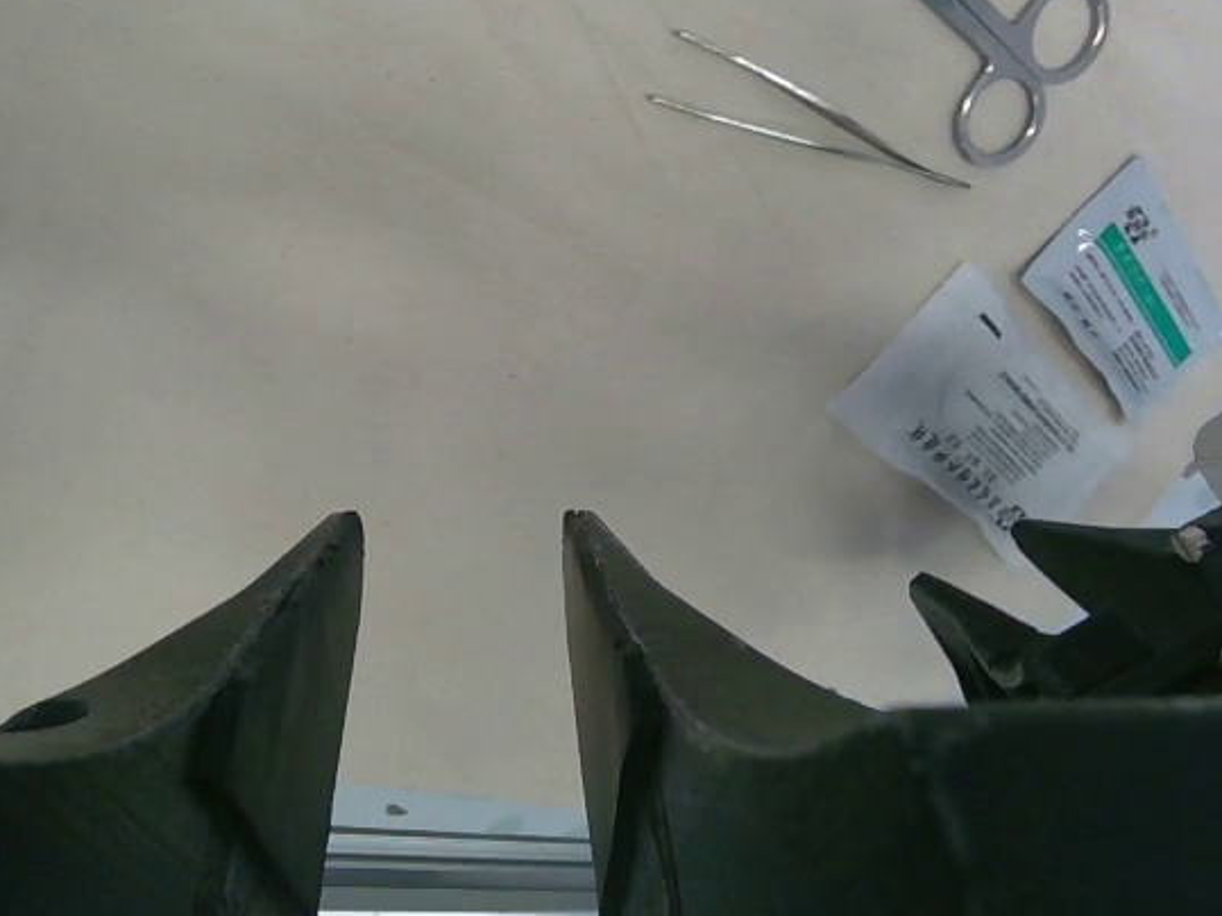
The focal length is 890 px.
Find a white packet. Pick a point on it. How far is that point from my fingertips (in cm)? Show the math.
Where the fingertips would meet: pixel (464, 525), depth ≈ 14.8 cm
White packet: pixel (960, 404), depth ≈ 28.4 cm
Ahead = object depth - fingertip depth = 28.4 - 14.8 = 13.6 cm
Right of the fingertips ≈ 15.2 cm
Down from the fingertips ≈ -1.6 cm
Straight-line distance = √(ahead² + right² + down²) = √(13.6² + 15.2² + (-1.6)²) = 20.5 cm
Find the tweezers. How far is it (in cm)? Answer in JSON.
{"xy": [774, 78], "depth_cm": 22.2}
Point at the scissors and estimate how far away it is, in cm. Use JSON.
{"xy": [1005, 41], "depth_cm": 23.6}
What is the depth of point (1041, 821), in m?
0.03
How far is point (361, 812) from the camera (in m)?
0.29
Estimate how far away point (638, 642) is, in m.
0.09
